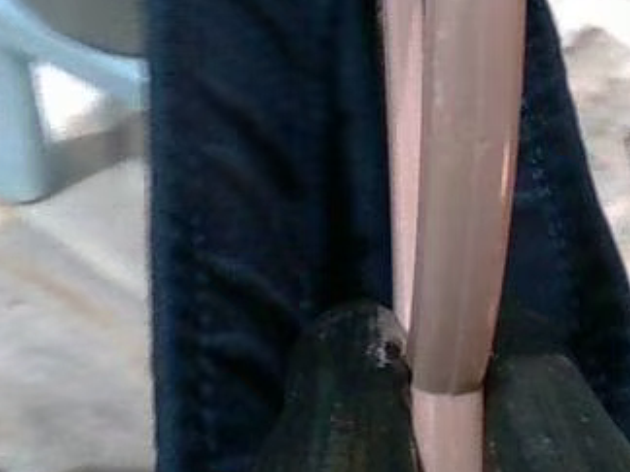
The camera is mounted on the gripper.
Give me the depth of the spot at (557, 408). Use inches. 2.6 inches.
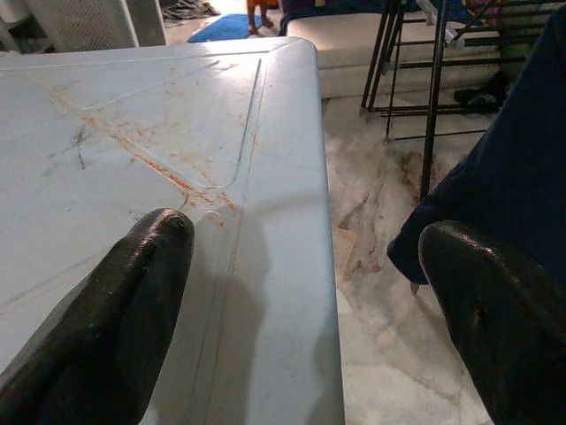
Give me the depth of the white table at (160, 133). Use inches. 6.8 inches.
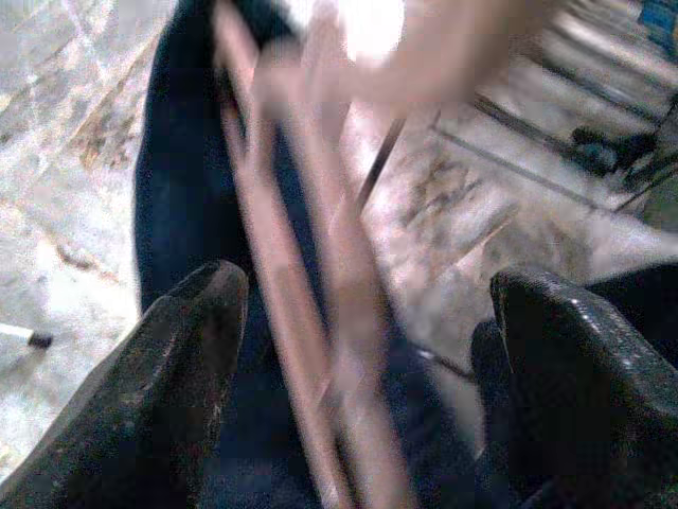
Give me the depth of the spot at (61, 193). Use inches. 35.2 inches.
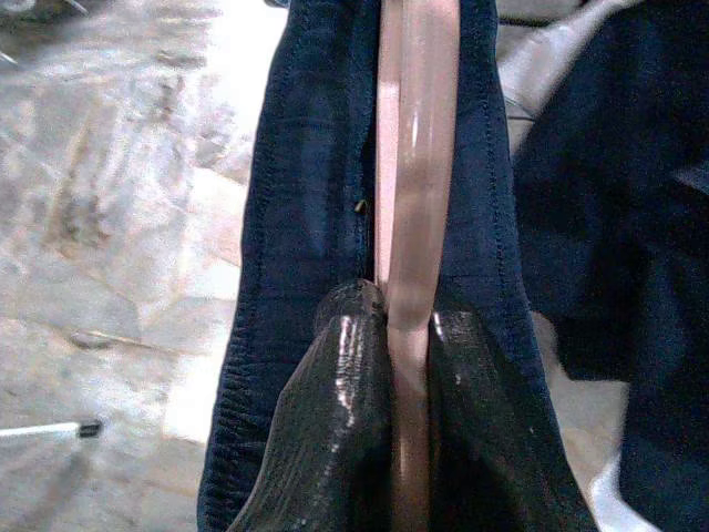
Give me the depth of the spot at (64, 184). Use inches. 42.3 inches.
